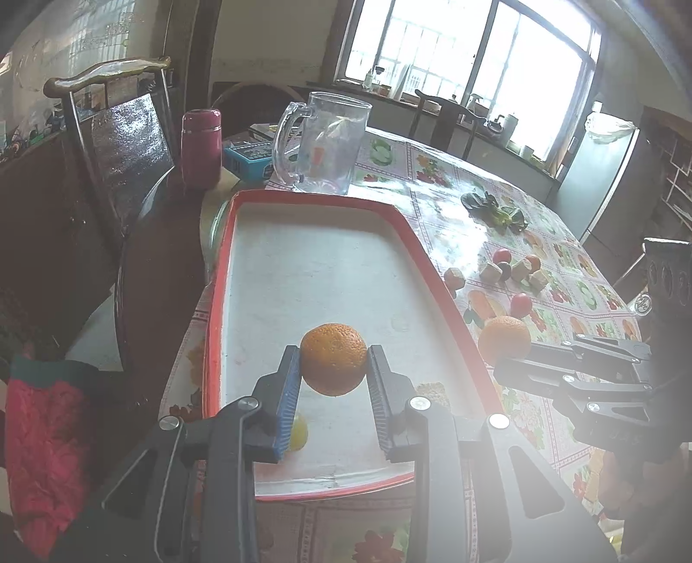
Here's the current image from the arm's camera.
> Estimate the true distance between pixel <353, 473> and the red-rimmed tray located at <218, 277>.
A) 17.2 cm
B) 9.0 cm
A
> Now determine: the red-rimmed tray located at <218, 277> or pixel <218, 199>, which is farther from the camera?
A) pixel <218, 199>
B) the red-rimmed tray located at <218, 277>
A
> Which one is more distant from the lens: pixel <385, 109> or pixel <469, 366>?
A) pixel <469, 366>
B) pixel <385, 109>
B
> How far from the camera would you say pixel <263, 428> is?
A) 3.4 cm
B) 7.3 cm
B
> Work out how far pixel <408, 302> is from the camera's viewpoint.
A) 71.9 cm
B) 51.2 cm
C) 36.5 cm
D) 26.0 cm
D
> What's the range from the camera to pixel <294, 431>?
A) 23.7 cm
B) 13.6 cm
B
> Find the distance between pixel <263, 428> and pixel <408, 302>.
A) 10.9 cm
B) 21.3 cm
B
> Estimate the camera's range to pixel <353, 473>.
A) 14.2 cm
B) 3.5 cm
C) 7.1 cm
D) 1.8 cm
A
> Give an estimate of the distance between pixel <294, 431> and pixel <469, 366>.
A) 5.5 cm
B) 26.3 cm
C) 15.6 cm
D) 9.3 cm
C
